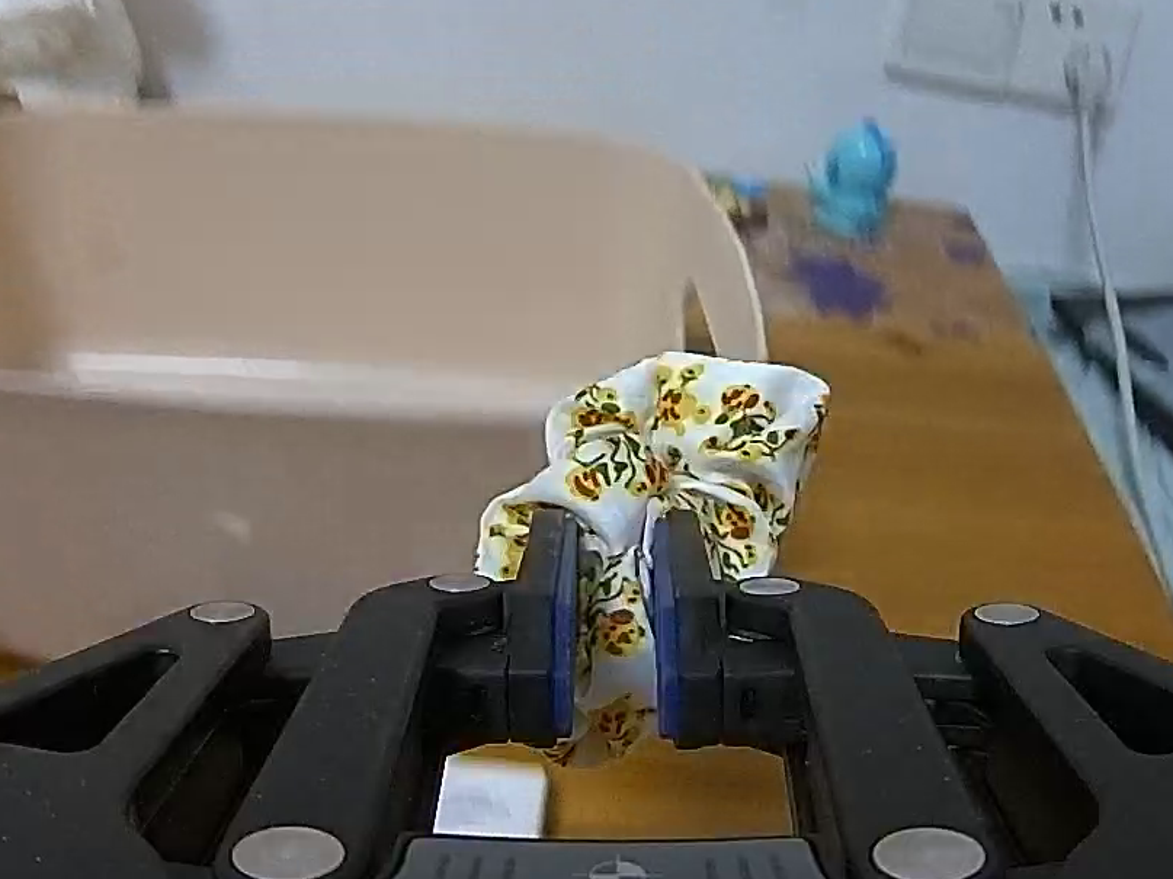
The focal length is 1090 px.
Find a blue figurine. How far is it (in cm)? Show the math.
Pixel: (859, 163)
Edges: (838, 235), (866, 118)
Span in the image = sqrt((866 - 838)^2 + (235 - 118)^2) = 120 px
Physical span: about 7.5 cm
Depth = focal length * physical span / span in the image = 1090 * 7.5 / 120 = 68.1 cm
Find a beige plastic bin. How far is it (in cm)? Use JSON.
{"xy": [214, 353], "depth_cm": 44.2}
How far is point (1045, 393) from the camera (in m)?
0.515
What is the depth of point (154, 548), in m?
0.253
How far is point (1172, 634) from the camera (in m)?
0.360
